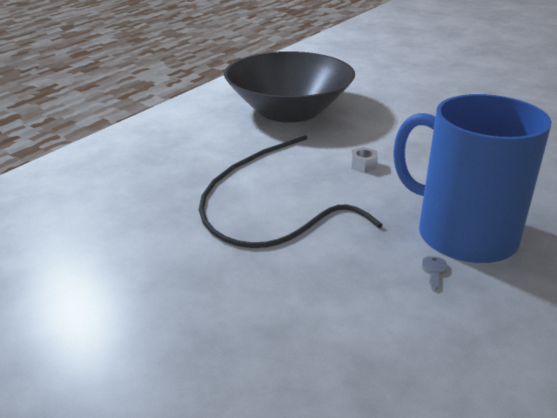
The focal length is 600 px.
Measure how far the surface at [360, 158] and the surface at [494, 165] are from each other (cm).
18.3 cm
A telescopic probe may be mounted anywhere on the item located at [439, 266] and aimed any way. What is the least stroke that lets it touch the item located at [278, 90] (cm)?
24.6 cm
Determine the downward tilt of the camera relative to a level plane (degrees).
33 deg
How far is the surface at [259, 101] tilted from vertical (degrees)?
38 deg
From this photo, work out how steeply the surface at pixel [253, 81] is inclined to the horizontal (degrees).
49 deg
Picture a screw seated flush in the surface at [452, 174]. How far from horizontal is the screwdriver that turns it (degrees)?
0 deg
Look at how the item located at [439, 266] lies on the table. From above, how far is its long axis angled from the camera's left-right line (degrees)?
77 deg
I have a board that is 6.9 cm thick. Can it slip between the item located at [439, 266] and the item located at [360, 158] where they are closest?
yes
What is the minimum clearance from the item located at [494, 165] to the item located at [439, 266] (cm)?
1.0 cm
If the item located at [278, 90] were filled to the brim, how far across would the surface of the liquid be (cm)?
14.7 cm
